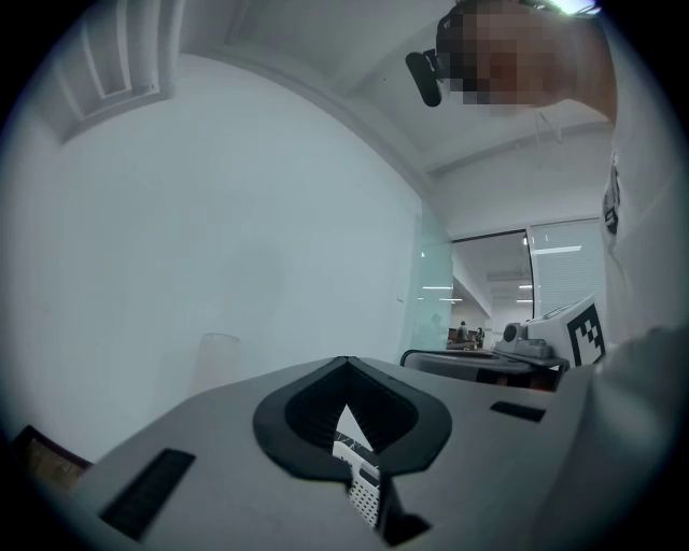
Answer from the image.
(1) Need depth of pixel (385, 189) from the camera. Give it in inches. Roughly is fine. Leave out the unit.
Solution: 46
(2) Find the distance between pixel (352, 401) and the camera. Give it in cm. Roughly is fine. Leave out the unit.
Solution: 9
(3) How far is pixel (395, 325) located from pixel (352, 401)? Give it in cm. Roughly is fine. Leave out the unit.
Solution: 111
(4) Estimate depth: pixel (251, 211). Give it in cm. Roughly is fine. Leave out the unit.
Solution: 59
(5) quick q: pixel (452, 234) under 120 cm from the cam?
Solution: No
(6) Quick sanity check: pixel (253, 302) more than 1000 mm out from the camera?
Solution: No
